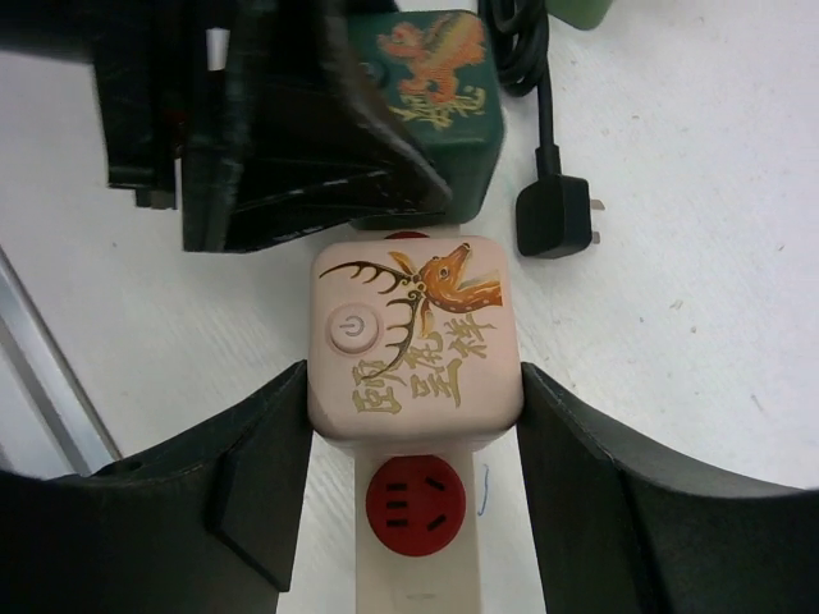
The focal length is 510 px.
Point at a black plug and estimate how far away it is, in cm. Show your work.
Pixel: (553, 210)
Edge pixels: (550, 148), (557, 258)
Size in pixels = √((557 - 550)² + (258 - 148)²) = 110 px
Actual size ≈ 5.2 cm
Distance = focal length × actual size / size in pixels = 510 × 5.2 / 110 = 24.1 cm
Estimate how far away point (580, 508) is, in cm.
8.8
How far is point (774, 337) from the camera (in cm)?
24.9
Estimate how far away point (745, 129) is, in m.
0.262
